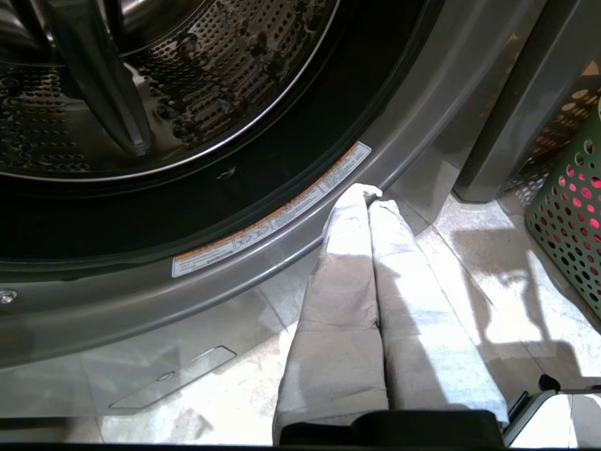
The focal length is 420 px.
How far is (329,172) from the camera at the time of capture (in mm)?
423

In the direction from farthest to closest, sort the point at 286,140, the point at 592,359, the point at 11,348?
the point at 592,359
the point at 286,140
the point at 11,348

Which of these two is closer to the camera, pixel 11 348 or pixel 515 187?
pixel 11 348

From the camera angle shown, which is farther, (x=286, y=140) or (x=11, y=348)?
(x=286, y=140)

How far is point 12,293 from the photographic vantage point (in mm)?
305

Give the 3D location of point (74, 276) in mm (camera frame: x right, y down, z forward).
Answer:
(-173, 40, 329)

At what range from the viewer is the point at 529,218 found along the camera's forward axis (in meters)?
0.737

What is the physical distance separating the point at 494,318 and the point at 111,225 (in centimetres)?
61.7

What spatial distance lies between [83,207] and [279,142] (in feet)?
0.638

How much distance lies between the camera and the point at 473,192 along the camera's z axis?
738 mm

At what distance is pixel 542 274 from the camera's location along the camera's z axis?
0.715 meters

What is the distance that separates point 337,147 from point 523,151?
36.6 centimetres

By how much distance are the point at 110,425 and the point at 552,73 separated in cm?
82.4

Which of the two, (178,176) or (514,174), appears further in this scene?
(514,174)

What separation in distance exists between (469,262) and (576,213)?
0.637 feet

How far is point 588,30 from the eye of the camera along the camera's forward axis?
0.415 meters

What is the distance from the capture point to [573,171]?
57.0 centimetres

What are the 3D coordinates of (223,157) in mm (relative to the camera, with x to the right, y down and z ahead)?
(-80, -72, 445)

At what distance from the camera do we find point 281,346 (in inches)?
27.40

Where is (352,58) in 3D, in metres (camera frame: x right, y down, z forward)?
(0.053, -0.167, 0.415)

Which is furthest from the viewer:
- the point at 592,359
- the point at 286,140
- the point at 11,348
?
the point at 592,359

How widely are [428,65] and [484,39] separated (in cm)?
5.1

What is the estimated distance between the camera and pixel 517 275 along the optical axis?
0.719 meters
